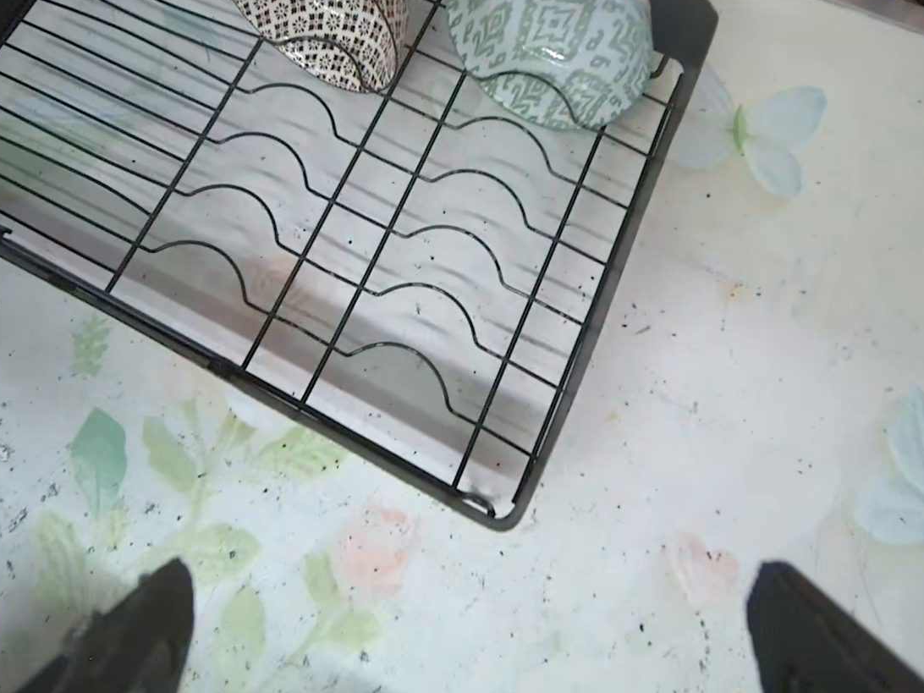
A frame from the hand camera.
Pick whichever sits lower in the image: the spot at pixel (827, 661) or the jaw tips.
the spot at pixel (827, 661)
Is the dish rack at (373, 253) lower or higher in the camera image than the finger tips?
higher
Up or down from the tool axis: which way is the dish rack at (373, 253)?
down
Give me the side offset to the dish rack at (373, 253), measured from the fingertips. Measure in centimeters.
left 5.6 centimetres
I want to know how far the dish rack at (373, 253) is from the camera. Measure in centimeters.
34.0 centimetres
